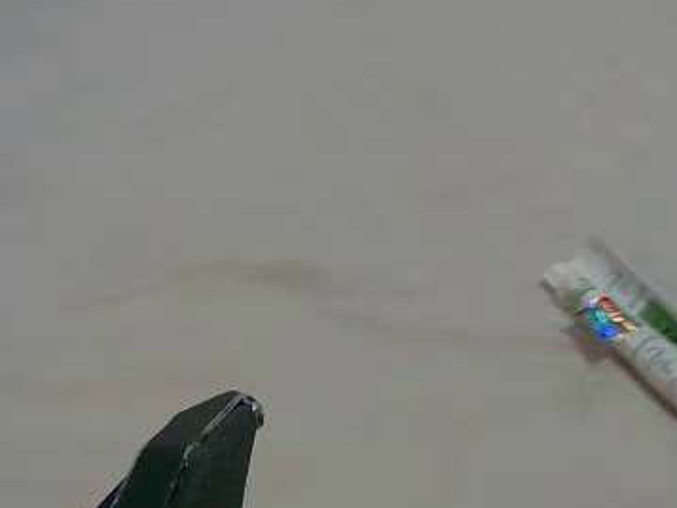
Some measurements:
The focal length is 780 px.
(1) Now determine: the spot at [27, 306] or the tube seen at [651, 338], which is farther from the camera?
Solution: The spot at [27, 306].
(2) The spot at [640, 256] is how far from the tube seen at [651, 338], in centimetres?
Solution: Around 6.2 centimetres.
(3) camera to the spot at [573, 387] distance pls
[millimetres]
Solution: Around 326 millimetres.
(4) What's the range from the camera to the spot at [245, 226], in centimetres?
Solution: Around 43.4 centimetres.
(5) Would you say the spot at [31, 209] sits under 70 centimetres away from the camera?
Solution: Yes.
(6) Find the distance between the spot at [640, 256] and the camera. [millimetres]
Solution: Around 376 millimetres.
